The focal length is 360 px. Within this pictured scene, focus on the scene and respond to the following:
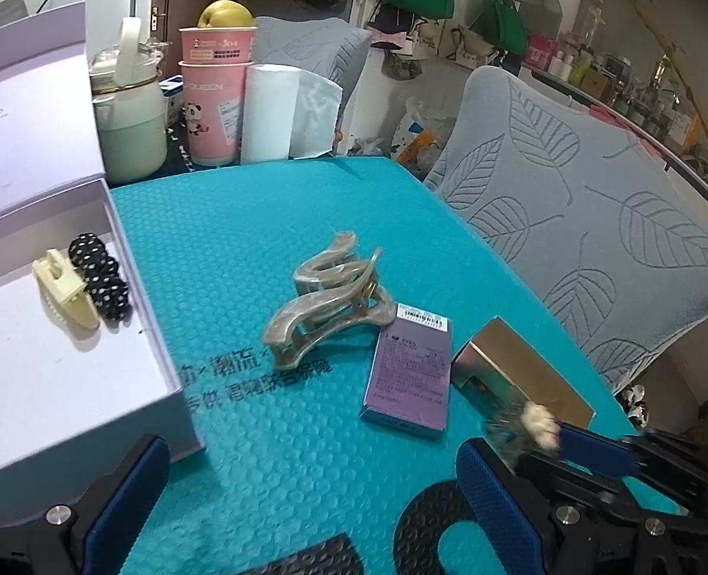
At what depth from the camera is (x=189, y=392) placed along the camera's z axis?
183mm

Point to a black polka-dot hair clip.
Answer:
(99, 278)

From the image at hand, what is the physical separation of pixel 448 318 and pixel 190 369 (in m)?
0.177

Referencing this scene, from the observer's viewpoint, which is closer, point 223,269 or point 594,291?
point 223,269

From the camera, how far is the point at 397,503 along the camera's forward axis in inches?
6.43

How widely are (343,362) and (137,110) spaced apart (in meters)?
0.325

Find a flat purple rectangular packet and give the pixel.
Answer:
(408, 372)

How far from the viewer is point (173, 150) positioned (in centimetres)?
42.6

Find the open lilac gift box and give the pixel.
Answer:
(171, 383)

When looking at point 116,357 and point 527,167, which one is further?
point 527,167

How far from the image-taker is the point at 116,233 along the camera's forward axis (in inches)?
8.28

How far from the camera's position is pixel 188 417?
5.44 inches

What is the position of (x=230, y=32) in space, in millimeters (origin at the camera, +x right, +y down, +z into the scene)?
(-116, -273, 292)

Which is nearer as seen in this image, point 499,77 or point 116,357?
point 116,357

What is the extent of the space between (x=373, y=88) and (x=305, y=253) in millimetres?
1932

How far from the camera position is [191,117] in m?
0.357

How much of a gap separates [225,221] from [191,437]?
0.675 feet

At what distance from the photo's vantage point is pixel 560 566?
4.7 centimetres

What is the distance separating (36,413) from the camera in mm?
139

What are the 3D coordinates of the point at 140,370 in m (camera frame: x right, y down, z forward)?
(-0.125, 0.046, 0.182)

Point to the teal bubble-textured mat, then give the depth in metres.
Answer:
(287, 466), 0.166 metres
